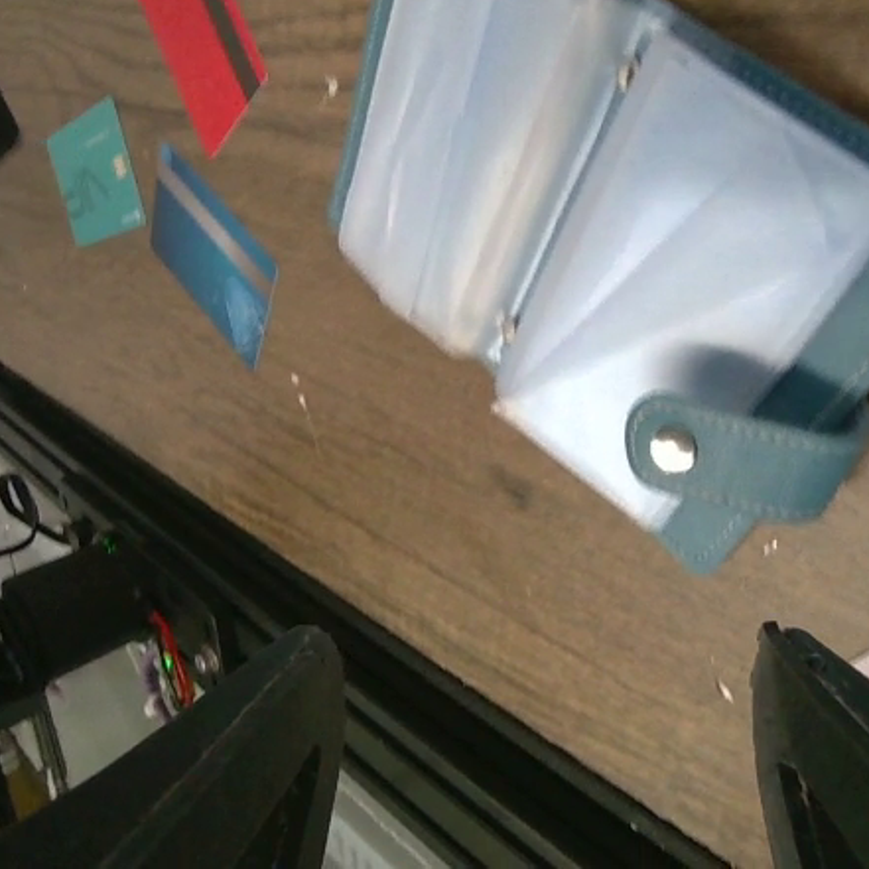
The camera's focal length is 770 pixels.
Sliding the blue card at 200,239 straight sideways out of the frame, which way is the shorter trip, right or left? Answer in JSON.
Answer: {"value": "left"}
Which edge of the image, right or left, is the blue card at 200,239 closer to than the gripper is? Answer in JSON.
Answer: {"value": "left"}
